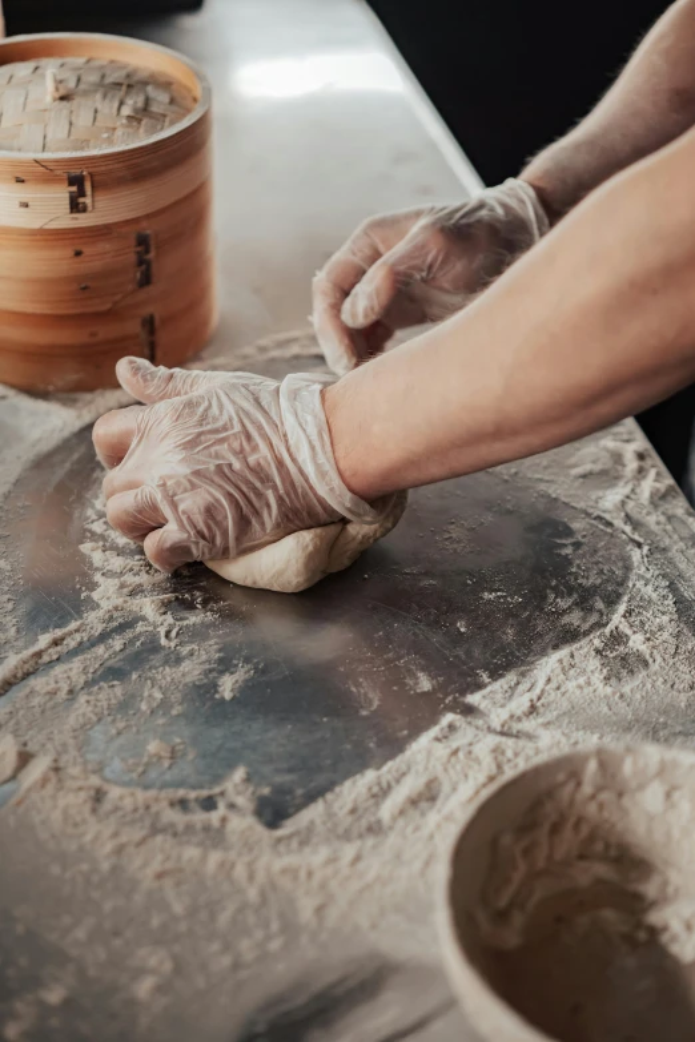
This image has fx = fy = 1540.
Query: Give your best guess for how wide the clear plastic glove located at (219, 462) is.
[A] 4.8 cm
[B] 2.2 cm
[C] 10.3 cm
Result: C
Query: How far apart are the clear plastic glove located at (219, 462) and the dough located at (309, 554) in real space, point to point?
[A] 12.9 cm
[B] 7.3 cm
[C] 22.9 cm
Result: B
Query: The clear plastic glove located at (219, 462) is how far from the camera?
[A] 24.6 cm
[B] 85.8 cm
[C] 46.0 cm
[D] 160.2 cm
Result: B
